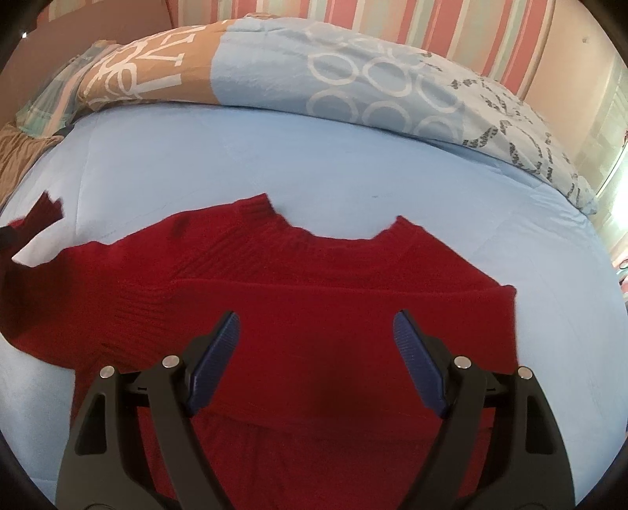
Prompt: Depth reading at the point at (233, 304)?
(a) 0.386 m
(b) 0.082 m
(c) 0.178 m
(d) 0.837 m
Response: c

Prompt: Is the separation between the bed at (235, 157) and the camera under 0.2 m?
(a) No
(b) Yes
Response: a

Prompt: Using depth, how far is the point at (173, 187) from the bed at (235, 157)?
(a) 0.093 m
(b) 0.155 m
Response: a

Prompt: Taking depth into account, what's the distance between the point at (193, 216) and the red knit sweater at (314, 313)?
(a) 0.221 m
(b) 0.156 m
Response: b

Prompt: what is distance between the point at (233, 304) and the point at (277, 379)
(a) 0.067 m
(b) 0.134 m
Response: a

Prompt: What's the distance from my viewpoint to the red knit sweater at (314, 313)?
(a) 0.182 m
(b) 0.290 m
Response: a

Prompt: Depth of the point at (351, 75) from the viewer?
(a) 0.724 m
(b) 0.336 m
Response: b

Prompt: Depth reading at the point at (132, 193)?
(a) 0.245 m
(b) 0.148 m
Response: a

